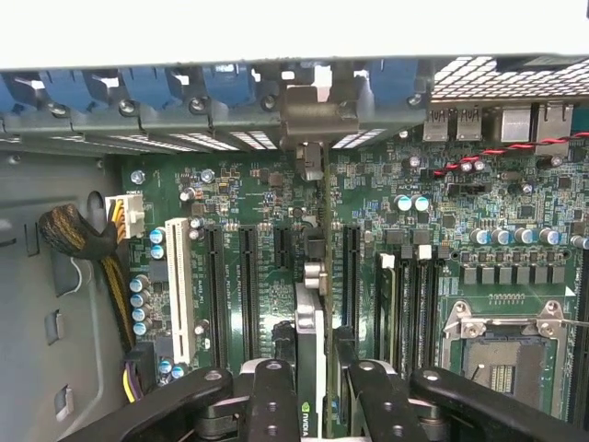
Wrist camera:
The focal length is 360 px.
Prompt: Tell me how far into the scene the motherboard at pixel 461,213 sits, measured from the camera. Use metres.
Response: 0.212

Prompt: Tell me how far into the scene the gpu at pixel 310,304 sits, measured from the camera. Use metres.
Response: 0.151

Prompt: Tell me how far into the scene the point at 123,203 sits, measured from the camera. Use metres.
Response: 0.193

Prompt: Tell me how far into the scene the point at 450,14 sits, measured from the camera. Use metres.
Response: 0.060

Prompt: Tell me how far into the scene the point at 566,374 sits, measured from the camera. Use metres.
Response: 0.224

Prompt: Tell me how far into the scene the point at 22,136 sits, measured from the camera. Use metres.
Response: 0.111

